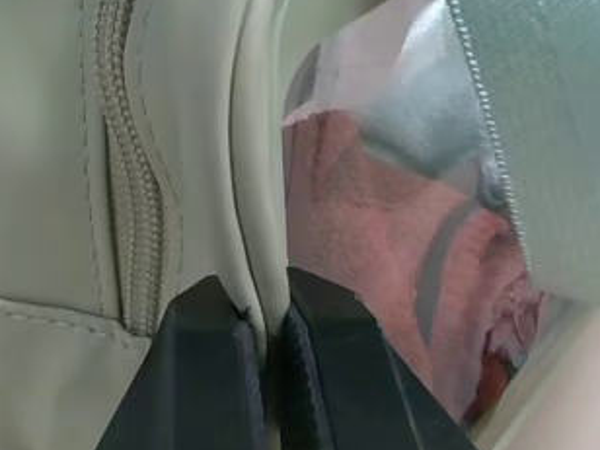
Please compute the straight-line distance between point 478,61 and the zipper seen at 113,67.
~0.047 m
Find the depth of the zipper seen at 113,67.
~0.103 m
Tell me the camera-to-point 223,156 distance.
~0.083 m
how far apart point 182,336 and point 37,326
~0.065 m
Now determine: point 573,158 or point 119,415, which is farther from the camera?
Point 573,158
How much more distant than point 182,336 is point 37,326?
~0.055 m
